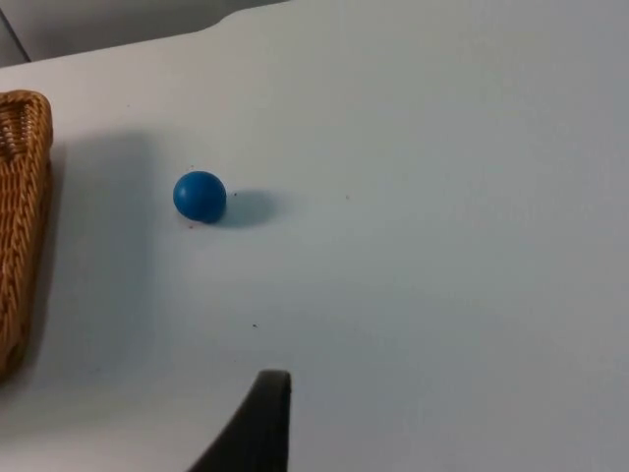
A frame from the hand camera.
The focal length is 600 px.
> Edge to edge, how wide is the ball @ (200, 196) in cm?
4.3
